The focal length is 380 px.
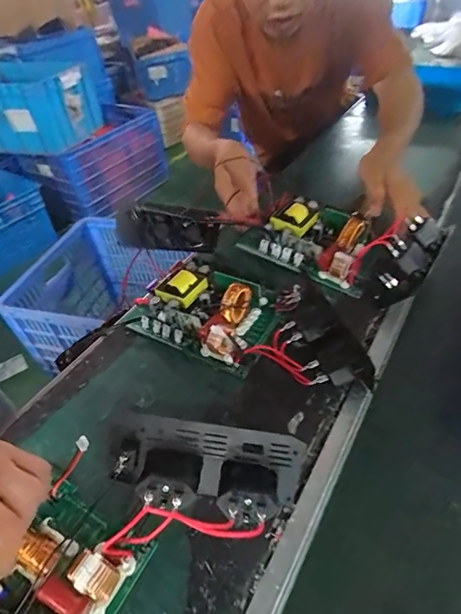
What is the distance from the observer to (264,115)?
826 millimetres

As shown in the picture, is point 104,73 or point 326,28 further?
point 104,73

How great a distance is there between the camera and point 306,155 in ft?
2.59

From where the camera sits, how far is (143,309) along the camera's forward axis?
0.45 meters

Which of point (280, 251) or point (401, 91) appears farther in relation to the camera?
point (401, 91)

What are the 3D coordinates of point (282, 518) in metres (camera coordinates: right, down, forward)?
(0.039, 0.157, 0.279)

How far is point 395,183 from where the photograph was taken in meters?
0.48

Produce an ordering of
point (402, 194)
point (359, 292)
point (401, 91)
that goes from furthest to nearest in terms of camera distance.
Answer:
point (401, 91) > point (402, 194) > point (359, 292)

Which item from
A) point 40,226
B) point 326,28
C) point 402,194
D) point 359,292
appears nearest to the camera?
point 359,292

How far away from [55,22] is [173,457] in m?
2.30

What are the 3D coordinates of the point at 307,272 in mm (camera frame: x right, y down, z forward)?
(93, -41, 458)

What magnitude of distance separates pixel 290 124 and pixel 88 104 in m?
1.40

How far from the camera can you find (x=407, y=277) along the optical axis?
0.38m

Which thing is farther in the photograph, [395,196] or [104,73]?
[104,73]

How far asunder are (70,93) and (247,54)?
126.0 centimetres

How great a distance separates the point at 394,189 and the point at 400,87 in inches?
7.69

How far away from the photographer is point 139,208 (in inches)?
17.92

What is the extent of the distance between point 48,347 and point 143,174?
124.4 centimetres

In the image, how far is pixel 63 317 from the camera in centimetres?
94.4

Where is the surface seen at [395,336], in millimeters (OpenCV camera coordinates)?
(177, 32, 405)

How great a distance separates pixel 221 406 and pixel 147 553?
0.422 ft

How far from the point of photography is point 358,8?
61.1 centimetres

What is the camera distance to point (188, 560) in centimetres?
26.2
